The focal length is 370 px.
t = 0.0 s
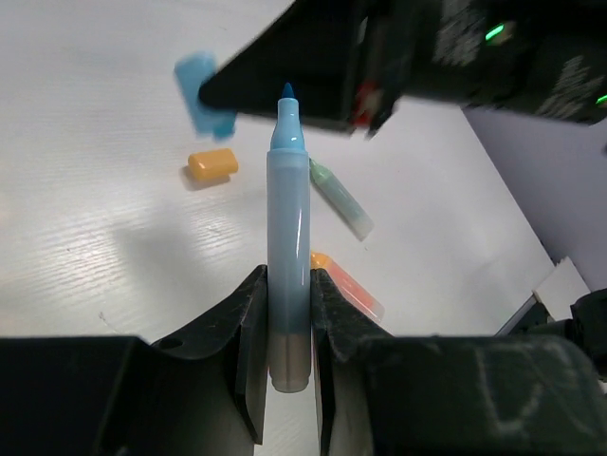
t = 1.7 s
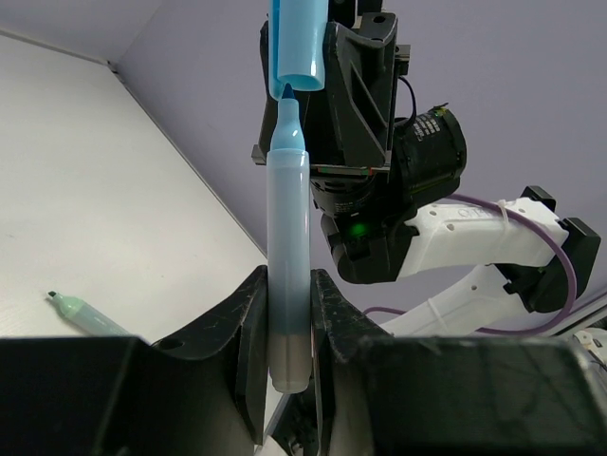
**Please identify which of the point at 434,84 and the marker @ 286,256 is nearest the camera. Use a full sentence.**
Between the point at 434,84 and the marker @ 286,256, the one that comes first in depth is the marker @ 286,256.

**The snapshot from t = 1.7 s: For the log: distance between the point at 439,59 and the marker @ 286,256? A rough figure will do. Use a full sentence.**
Measured point to point, the point at 439,59 and the marker @ 286,256 are 0.71 m apart.

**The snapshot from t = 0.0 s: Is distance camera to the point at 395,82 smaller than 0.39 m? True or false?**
true

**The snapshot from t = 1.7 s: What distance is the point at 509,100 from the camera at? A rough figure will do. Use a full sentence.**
The range from the camera to the point at 509,100 is 0.68 m.

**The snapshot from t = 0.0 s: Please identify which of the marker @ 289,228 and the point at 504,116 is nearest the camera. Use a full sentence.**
Out of the marker @ 289,228 and the point at 504,116, closest to the camera is the marker @ 289,228.

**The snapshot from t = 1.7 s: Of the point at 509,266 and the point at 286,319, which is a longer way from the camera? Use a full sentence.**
Comparing the point at 286,319 and the point at 509,266, the more distant object is the point at 509,266.

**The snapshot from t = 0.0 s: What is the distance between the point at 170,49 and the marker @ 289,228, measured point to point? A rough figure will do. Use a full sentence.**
A straight line from the point at 170,49 to the marker @ 289,228 would be 0.32 m long.

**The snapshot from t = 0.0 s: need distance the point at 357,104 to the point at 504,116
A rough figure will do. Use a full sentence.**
Going straight from the point at 357,104 to the point at 504,116 covers 0.66 m.

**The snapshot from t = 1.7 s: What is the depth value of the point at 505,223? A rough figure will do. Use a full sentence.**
The depth at the point at 505,223 is 0.37 m.

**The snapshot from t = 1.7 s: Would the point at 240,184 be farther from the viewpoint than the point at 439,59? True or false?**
true

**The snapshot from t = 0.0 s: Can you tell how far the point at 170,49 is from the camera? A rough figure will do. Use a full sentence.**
The camera sees the point at 170,49 at a depth of 0.36 m.

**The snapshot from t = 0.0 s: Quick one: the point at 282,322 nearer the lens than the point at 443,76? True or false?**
true

